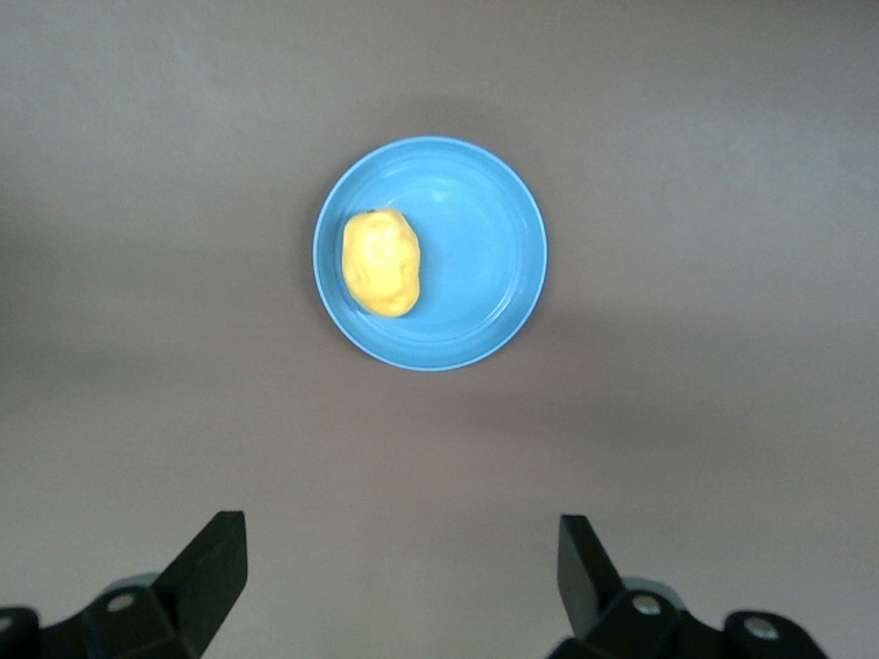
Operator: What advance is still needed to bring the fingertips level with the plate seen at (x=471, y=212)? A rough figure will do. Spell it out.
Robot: Thirty-two centimetres
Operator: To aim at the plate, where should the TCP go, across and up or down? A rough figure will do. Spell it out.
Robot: Four centimetres right; thirteen centimetres up
